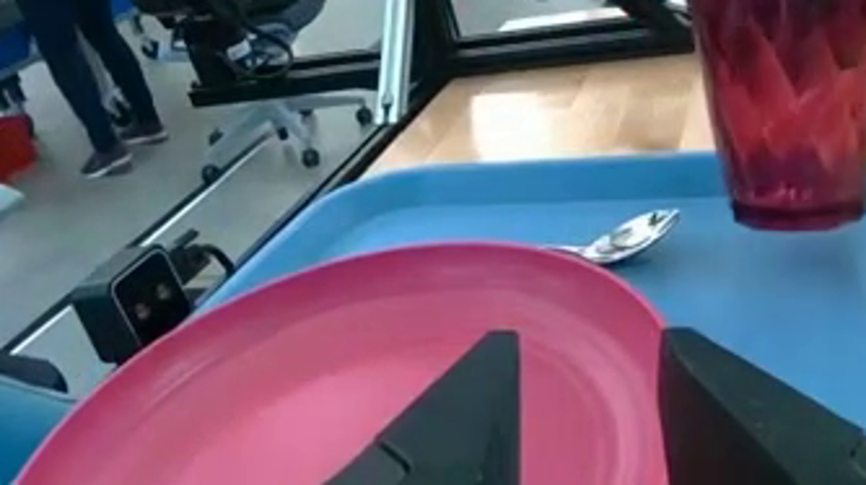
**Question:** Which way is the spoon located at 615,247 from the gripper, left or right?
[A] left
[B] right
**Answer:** B

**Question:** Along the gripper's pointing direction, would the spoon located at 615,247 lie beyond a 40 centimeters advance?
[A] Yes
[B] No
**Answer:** B

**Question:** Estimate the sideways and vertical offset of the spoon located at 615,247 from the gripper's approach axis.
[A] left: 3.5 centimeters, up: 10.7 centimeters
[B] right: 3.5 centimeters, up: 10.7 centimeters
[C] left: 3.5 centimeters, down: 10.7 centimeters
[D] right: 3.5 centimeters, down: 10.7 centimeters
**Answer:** D

